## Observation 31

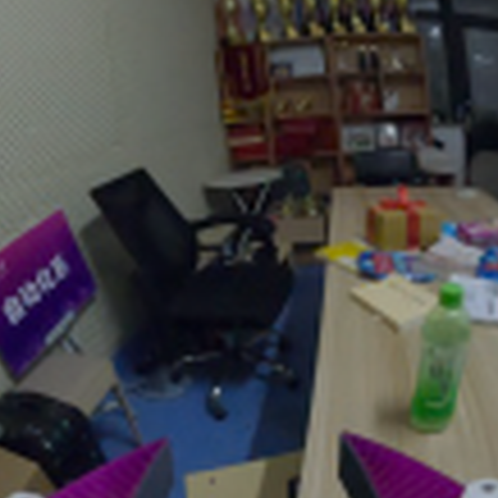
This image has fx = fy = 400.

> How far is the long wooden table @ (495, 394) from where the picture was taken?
51 centimeters
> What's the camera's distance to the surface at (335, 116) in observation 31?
284 centimeters
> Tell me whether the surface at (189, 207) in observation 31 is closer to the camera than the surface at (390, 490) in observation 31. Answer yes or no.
no
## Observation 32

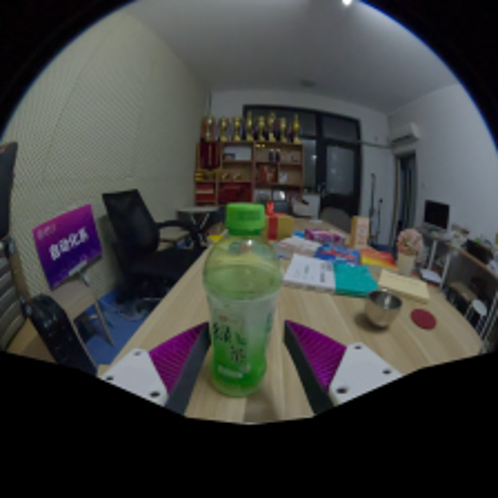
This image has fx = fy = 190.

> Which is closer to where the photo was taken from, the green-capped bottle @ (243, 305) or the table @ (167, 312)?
the green-capped bottle
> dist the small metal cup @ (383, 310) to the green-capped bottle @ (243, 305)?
28 centimeters
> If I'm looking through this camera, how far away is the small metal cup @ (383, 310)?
27 centimeters
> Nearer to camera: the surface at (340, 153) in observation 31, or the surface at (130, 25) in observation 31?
the surface at (130, 25) in observation 31
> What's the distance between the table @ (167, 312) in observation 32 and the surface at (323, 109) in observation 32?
346 centimeters
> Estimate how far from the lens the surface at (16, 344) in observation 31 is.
119 centimeters
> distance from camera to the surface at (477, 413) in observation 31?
49 centimeters
